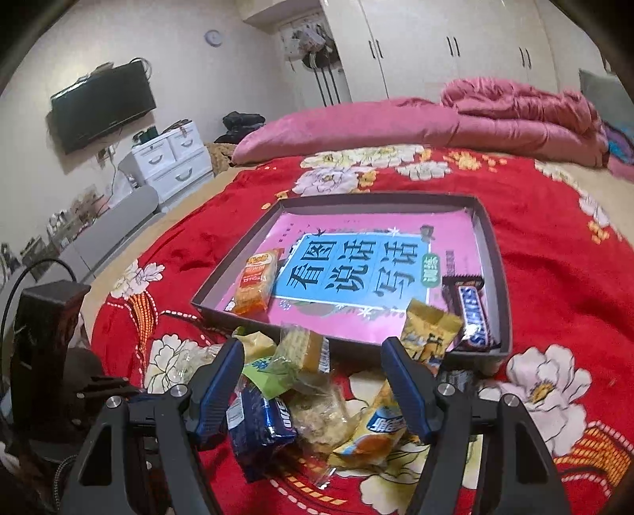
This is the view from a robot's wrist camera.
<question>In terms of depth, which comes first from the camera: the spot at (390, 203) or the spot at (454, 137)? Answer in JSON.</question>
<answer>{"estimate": "spot at (390, 203)"}</answer>
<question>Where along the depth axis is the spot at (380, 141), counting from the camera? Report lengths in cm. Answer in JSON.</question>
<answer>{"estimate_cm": 55.5}</answer>
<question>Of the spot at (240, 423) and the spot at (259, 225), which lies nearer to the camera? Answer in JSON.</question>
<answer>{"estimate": "spot at (240, 423)"}</answer>
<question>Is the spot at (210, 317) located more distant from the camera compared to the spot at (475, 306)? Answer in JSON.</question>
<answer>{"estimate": true}</answer>
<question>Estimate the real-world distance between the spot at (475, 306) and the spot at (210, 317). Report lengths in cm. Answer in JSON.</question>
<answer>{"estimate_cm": 25.3}</answer>
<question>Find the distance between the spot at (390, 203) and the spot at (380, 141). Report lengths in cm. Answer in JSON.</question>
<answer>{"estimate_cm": 35.4}</answer>
